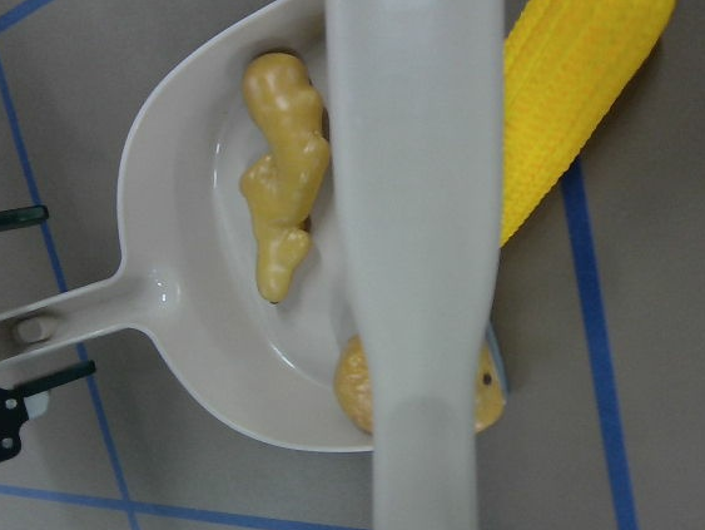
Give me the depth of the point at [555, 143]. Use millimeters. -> 239
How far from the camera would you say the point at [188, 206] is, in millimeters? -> 353
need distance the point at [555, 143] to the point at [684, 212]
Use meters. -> 0.064
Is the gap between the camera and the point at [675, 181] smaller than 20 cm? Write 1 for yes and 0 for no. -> 0
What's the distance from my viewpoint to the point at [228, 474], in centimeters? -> 42.3
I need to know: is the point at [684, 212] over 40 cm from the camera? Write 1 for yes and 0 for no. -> 0
